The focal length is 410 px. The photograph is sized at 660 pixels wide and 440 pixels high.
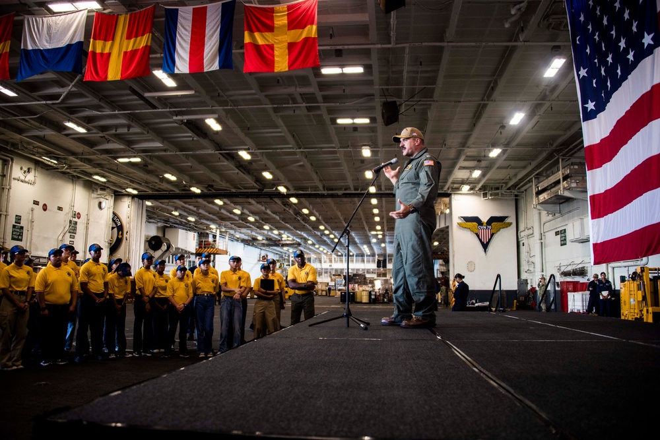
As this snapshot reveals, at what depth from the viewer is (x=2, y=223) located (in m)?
15.0

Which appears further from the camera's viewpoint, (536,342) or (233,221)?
(233,221)

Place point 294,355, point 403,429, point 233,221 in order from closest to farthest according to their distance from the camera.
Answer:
1. point 403,429
2. point 294,355
3. point 233,221

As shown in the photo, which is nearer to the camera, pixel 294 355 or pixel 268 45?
pixel 294 355

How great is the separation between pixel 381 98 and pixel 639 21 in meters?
8.97

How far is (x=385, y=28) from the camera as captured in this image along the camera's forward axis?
9172mm

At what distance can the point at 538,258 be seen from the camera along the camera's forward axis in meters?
18.6

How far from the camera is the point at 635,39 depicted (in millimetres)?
3350

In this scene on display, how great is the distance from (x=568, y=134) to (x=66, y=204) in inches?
820

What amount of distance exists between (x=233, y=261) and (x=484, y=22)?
7270 mm

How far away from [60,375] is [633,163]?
6.87 m

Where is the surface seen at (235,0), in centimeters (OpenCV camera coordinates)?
(-168, -391, 738)

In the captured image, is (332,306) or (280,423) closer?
(280,423)

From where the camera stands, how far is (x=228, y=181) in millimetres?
21812

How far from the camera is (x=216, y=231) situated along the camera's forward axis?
3888cm

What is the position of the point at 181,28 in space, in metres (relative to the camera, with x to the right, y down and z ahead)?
(-2.70, -3.48, 7.55)

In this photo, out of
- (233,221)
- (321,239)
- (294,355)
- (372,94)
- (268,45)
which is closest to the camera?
(294,355)

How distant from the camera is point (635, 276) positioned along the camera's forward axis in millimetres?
11320

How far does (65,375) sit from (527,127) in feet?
46.1

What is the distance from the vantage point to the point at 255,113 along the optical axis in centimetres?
1348

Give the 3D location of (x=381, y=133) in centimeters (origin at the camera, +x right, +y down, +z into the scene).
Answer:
(183, -305, 1466)

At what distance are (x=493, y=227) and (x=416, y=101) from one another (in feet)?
35.5

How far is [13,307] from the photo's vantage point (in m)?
5.82
